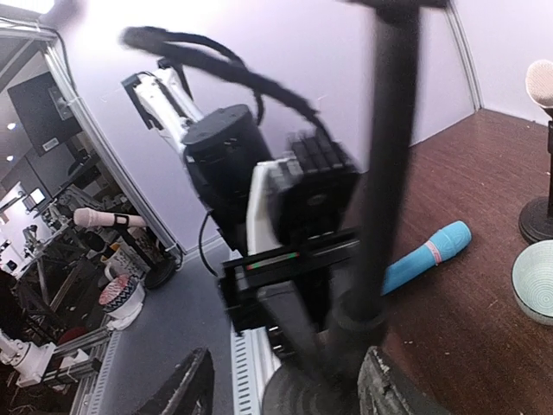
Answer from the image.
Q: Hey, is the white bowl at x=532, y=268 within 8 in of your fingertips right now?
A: No
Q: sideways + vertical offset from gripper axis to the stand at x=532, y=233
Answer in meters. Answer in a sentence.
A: To center the stand at x=532, y=233 on the tool axis, the gripper moves 0.360 m right and 0.074 m down.
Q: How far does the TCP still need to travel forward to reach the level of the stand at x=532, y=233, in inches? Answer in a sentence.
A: To be level with the stand at x=532, y=233, the gripper must still advance 8.2 in.
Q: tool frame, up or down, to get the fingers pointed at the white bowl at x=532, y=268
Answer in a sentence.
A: To aim directly at the white bowl at x=532, y=268, the end effector must shift, in its own frame, down.
